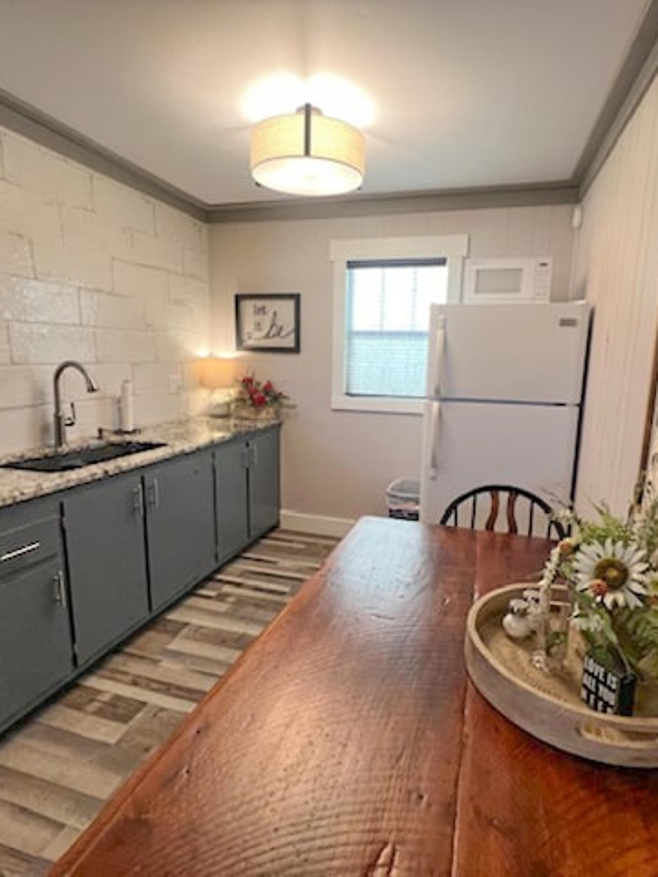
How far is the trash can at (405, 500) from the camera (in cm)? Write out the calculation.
Edges: (402, 479), (402, 519)
True size ≈ 27.2 cm
Size in the image = 519 − 479 = 40 px
Focal length ≈ 490 px
Depth = focal length × true size / size in the image = 490 × 27.2 / 40 = 333.2 cm
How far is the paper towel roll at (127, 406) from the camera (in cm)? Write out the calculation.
Edges: (126, 380), (126, 433)
True size ≈ 31.2 cm
Size in the image = 433 − 380 = 53 px
Depth = focal length × true size / size in the image = 490 × 31.2 / 53 = 288.5 cm
